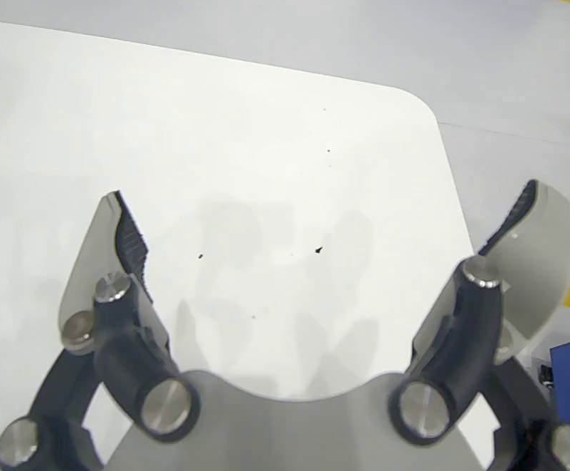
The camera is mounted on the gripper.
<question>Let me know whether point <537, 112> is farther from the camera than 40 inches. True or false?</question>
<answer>true</answer>
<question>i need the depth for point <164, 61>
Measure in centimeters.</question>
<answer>37.2 centimeters</answer>
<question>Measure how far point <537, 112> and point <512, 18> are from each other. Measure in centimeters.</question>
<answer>97.0 centimeters</answer>
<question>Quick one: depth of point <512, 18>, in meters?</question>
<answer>1.877 meters</answer>
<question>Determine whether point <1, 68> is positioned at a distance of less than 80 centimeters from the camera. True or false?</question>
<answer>true</answer>
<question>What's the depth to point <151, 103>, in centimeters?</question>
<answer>34.0 centimeters</answer>
